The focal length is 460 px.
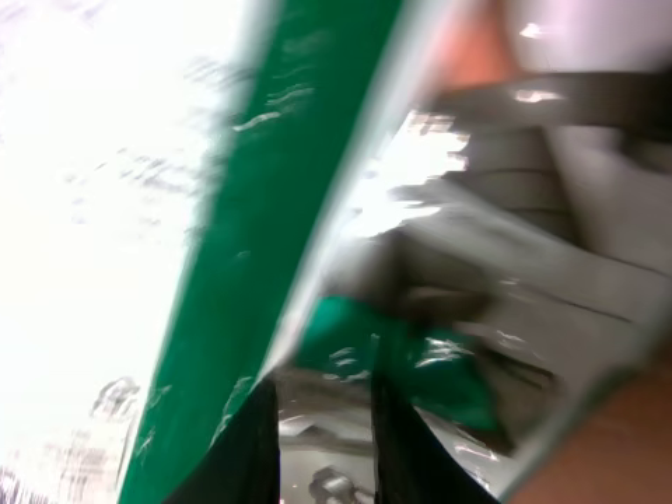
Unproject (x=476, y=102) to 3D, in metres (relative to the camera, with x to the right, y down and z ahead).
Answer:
(0.023, -0.025, 0.076)

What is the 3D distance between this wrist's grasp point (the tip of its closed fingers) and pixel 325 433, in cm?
0.9

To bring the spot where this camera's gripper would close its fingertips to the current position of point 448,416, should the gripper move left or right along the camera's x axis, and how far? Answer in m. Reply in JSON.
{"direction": "right", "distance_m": 0.030}

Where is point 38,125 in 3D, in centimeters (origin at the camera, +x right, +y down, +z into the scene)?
(-5.5, -2.4, 8.1)

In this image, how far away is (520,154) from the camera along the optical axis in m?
0.078

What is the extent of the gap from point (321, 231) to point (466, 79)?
1.45 inches

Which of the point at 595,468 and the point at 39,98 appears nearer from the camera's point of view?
the point at 39,98

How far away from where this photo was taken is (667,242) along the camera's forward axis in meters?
0.080

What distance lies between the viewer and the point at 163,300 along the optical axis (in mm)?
96

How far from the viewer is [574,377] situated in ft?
0.308

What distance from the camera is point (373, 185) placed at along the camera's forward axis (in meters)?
0.083

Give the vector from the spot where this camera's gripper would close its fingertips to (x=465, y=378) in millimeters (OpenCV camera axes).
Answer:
(32, -8, 1)

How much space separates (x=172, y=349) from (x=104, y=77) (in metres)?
0.058

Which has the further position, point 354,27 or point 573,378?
point 573,378

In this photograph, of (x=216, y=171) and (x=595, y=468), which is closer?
(x=216, y=171)

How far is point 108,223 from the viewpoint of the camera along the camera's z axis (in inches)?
3.45

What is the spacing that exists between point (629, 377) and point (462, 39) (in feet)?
0.239

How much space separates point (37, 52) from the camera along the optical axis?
76mm

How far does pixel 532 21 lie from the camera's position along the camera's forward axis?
7.0 centimetres

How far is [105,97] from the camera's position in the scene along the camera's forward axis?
0.078 meters

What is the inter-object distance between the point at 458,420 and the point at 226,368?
0.174 ft

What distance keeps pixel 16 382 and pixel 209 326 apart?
0.190 ft

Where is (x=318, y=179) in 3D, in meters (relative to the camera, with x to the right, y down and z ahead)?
(-0.003, -0.013, 0.084)

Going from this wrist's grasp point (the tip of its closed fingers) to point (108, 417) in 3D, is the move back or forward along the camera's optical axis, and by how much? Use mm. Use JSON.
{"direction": "forward", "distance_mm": 19}
